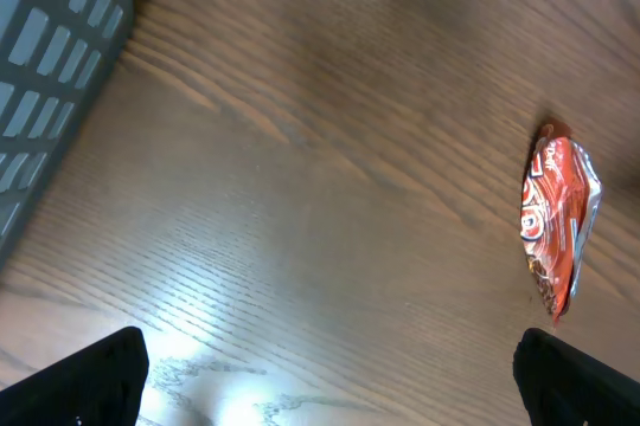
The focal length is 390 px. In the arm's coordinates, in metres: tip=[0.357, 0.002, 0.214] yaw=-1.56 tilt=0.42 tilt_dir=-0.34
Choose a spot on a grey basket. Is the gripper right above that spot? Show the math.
Grey basket: at (33, 47)
Where the gripper would land: (287, 236)
Error right in the picture ≈ -0.125 m
Error up in the picture ≈ 0.106 m
Picture right, in the arm's axes = (cos(yaw), sin(yaw)) = (cos(-1.56), sin(-1.56)) = (0.011, -1.000)
Picture up, in the arm's axes = (-sin(yaw), cos(yaw)) = (1.000, 0.011)
Move = error right · picture right + error up · picture up = -0.125 · (0.011, -1.000) + 0.106 · (1.000, 0.011) = (0.105, 0.126) m
Goal = tip + move = (0.357, 0.002) + (0.105, 0.126) = (0.462, 0.128) m
Length of the move = √(0.105² + 0.126²) = 0.164 m
Lined up (within 0.02 m)? 0.164 ≥ 0.02, so no
